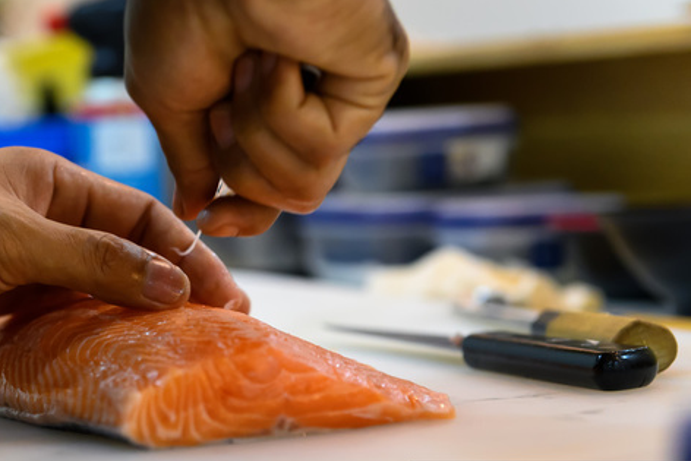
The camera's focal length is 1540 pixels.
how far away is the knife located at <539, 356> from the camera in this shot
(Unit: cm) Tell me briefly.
That's 84.4 centimeters.
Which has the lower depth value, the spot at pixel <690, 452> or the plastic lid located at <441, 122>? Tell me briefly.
The nearer one is the spot at pixel <690, 452>.
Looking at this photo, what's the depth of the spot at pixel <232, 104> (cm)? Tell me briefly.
It's about 81.7 centimeters away.
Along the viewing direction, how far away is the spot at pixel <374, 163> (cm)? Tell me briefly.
I'd estimate 134.5 centimeters.
